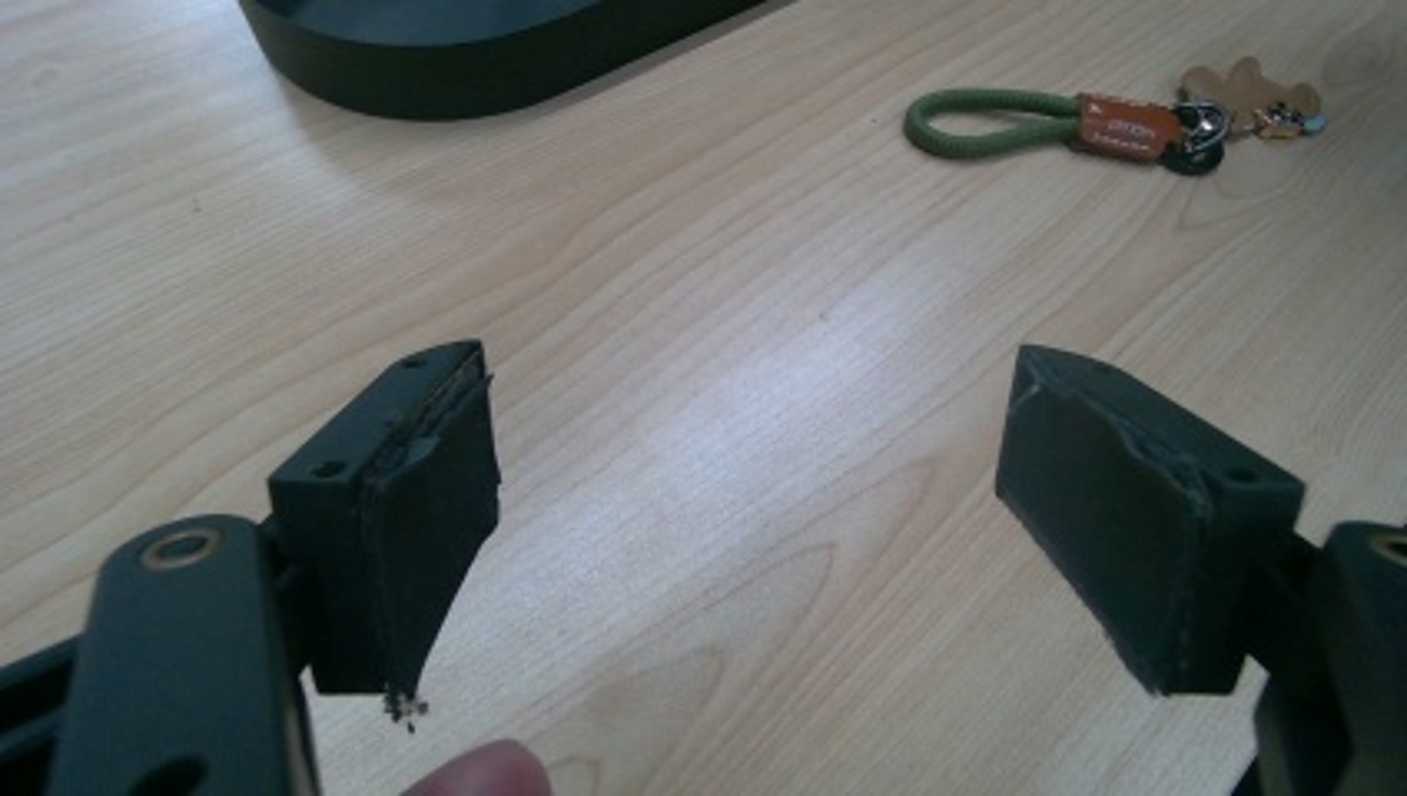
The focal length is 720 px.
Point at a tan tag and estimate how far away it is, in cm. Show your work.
Position in the image: (1129, 127)
Endpoints: (1079, 121), (1184, 139)
Apparent span = sqrt((1184 - 1079)**2 + (139 - 121)**2) = 107 px
Real span ~ 4.1 cm
Depth = focal length * real span / apparent span = 720 * 4.1 / 107 = 27.6 cm
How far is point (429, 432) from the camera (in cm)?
8.6
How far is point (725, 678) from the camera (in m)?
0.169
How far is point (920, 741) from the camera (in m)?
0.165
